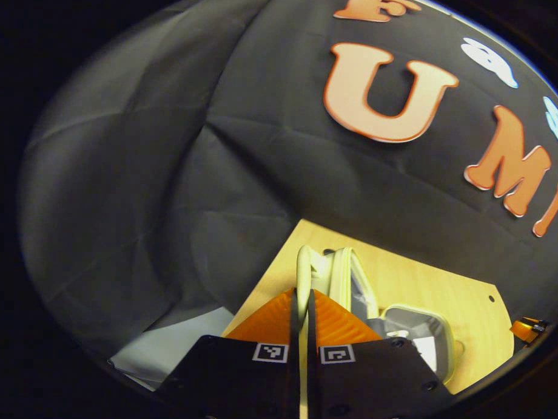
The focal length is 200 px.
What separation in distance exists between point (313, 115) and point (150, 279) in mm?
888

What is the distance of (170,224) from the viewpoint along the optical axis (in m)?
0.644

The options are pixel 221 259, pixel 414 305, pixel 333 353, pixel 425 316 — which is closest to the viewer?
pixel 333 353

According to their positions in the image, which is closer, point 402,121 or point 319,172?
point 402,121

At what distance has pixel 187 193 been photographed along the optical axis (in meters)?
0.652

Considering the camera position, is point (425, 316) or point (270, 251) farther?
point (270, 251)

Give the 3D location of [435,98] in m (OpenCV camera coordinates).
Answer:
(0.393, -0.341, 0.297)

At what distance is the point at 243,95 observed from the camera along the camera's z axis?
0.530 metres

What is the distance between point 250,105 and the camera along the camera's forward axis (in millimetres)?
543

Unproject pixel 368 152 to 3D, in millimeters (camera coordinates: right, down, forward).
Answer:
(251, -189, 491)

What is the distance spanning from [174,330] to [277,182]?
3.726 feet

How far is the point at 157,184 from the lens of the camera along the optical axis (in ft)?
1.742

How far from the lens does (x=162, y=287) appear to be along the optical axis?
68.6 cm

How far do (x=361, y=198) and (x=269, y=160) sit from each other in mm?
334

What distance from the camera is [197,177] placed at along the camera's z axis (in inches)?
25.50

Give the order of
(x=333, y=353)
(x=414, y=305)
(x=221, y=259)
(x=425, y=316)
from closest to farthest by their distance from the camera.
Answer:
(x=333, y=353) < (x=425, y=316) < (x=414, y=305) < (x=221, y=259)

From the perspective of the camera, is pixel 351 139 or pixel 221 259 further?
pixel 221 259

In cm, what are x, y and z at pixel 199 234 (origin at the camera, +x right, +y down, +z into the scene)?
(-33.0, 11.2, 74.6)

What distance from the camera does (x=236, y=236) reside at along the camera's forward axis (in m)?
0.779

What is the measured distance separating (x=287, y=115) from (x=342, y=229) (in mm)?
488

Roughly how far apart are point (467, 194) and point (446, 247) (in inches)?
10.30

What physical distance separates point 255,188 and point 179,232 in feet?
1.188

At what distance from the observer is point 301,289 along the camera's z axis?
0.131 meters
